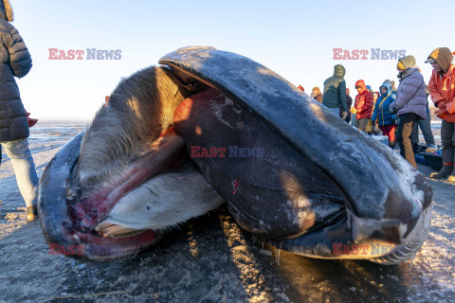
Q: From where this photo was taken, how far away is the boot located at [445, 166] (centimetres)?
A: approximately 397 cm
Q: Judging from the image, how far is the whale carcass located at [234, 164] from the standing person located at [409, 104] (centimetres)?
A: approximately 360 cm
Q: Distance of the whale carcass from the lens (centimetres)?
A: approximately 180 cm
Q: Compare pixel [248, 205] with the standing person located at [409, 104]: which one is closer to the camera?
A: pixel [248, 205]
